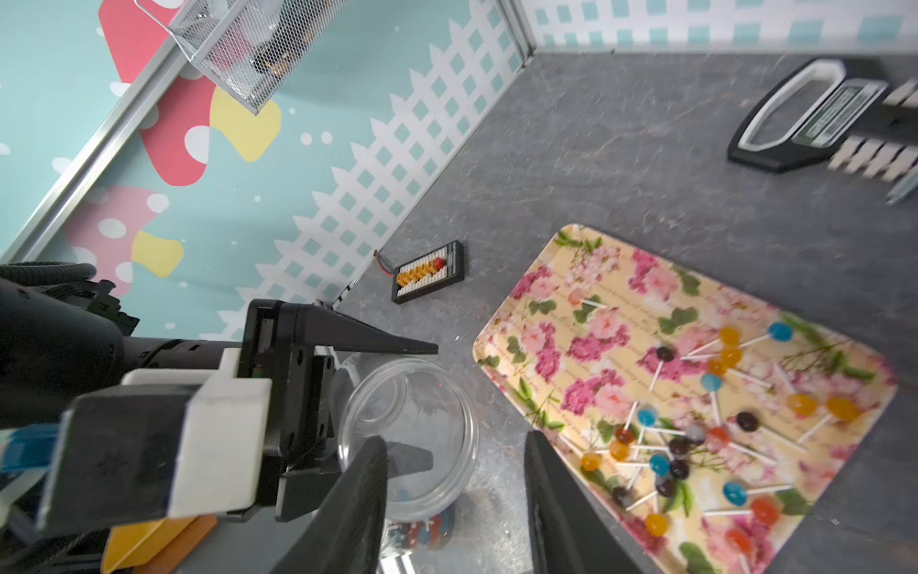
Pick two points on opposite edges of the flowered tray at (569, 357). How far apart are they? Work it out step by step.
Physical size ≈ 21.6 cm
Edges: (592, 491), (741, 292)
Apparent size = √((741 - 592)² + (491 - 292)²) = 249 px
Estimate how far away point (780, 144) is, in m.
0.32
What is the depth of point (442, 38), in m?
0.65
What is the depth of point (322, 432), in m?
0.20
